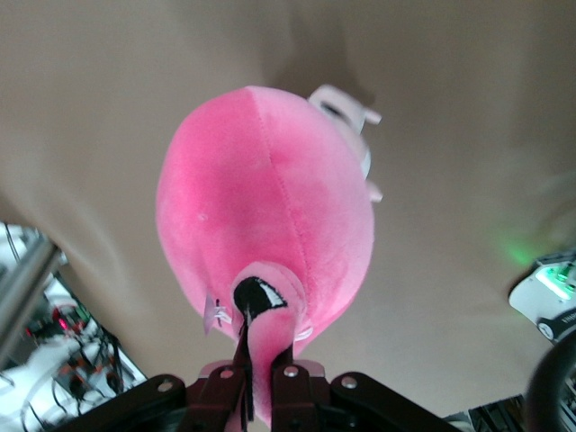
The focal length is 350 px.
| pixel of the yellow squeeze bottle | not in view |
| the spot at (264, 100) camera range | 17.1 centimeters |
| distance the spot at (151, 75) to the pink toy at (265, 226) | 41.1 centimeters |
